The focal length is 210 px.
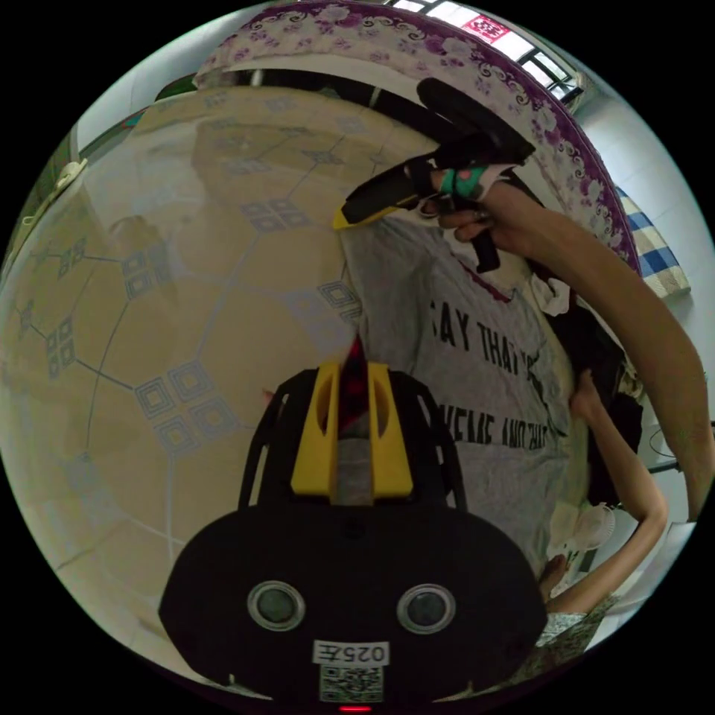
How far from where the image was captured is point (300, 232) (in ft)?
0.715

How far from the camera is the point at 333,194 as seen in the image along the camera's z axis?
0.859ft

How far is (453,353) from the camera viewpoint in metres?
0.241

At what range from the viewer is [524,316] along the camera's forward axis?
364mm

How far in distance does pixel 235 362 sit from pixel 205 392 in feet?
0.118

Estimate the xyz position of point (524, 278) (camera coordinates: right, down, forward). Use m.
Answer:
(0.486, -0.254, 0.482)

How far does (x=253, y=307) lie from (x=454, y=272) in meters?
0.286

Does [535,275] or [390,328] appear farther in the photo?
[535,275]

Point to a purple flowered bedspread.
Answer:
(417, 37)

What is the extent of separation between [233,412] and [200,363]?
2.00 inches

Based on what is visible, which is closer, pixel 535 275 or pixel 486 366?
pixel 486 366

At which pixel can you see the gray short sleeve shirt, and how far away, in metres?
(484, 387), 0.249 metres

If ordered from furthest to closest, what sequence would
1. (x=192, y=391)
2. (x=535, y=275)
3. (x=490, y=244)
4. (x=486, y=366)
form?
(x=535, y=275) > (x=486, y=366) > (x=490, y=244) > (x=192, y=391)

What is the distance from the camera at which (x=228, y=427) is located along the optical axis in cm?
14.1

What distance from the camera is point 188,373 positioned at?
0.456 ft

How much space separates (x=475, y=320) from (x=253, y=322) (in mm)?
286

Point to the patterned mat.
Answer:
(171, 313)

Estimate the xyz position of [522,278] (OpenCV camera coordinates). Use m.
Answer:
(0.461, -0.242, 0.467)

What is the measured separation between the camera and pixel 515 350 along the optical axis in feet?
1.007

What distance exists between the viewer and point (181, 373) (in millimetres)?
136
